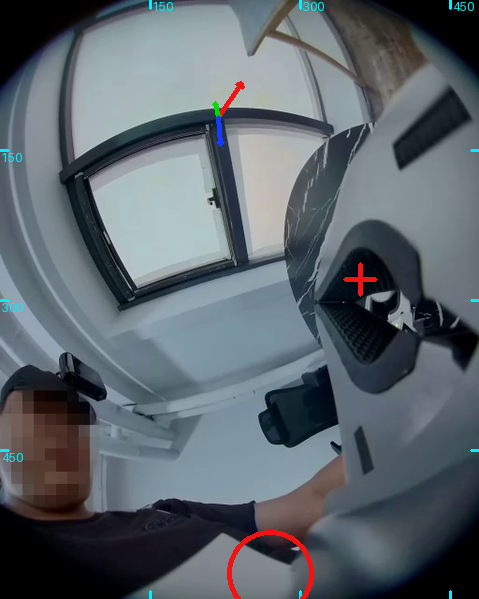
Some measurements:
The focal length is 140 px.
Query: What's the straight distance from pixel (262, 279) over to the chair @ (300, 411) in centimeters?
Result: 104.4cm
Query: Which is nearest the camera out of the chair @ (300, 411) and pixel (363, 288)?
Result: pixel (363, 288)
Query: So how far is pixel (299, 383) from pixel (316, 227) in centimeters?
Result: 115.6cm
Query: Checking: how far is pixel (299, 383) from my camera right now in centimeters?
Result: 104.6cm
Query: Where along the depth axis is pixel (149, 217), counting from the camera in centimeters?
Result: 65.8cm
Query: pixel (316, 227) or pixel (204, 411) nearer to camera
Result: pixel (316, 227)
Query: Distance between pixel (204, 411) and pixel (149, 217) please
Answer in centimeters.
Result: 138.0cm
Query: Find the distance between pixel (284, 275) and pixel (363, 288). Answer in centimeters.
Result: 71.8cm
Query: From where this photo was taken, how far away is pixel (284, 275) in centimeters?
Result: 77.3cm
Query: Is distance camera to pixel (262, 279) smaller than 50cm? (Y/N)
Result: N
